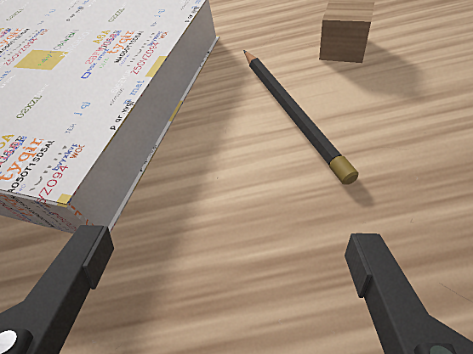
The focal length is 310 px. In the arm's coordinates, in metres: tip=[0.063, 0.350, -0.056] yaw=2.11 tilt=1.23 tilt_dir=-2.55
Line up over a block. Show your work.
Block: pixel (345, 29)
Going straight down, the gripper lands at: (242, 277)
Gap right in the picture: about 0.059 m
Gap up in the picture: about 0.129 m
Picture right, in the arm's axes = (cos(yaw), sin(yaw)) = (cos(2.11), sin(2.11)) = (-0.513, 0.858)
Picture up, in the arm's axes = (-sin(yaw), cos(yaw)) = (-0.858, -0.513)
Move = gap right * picture right + gap up * picture up = 0.059 * (-0.513, 0.858) + 0.129 * (-0.858, -0.513) = (-0.141, -0.016) m
Target = tip + move = (0.063, 0.350) + (-0.141, -0.016) = (-0.078, 0.334) m
Distance to move = sqrt((-0.141)^2 + (-0.016)^2) = 0.142 m
Lined up before the move (within 0.02 m)? 0.142 >= 0.02, so no
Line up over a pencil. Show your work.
Pencil: pixel (304, 123)
Going straight down, the gripper lands at: (242, 277)
Gap right in the picture: about 0.031 m
Gap up in the picture: about 0.072 m
Picture right, in the arm's axes = (cos(yaw), sin(yaw)) = (cos(2.11), sin(2.11)) = (-0.513, 0.858)
Picture up, in the arm's axes = (-sin(yaw), cos(yaw)) = (-0.858, -0.513)
Move = gap right * picture right + gap up * picture up = 0.031 * (-0.513, 0.858) + 0.072 * (-0.858, -0.513) = (-0.078, -0.010) m
Target = tip + move = (0.063, 0.350) + (-0.078, -0.010) = (-0.015, 0.340) m
Distance to move = sqrt((-0.078)^2 + (-0.010)^2) = 0.079 m
Lined up before the move (within 0.02 m)? 0.079 >= 0.02, so no
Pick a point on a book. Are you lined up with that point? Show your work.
Book: pixel (58, 98)
Going straight down, the gripper lands at: (242, 277)
Gap right in the picture: about -0.089 m
Gap up in the picture: about 0.079 m
Picture right, in the arm's axes = (cos(yaw), sin(yaw)) = (cos(2.11), sin(2.11)) = (-0.513, 0.858)
Picture up, in the arm's axes = (-sin(yaw), cos(yaw)) = (-0.858, -0.513)
Move = gap right * picture right + gap up * picture up = -0.089 * (-0.513, 0.858) + 0.079 * (-0.858, -0.513) = (-0.022, -0.117) m
Target = tip + move = (0.063, 0.350) + (-0.022, -0.117) = (0.041, 0.233) m
Distance to move = sqrt((-0.022)^2 + (-0.117)^2) = 0.119 m
Lined up (within 0.02 m)? 0.119 >= 0.02, so no
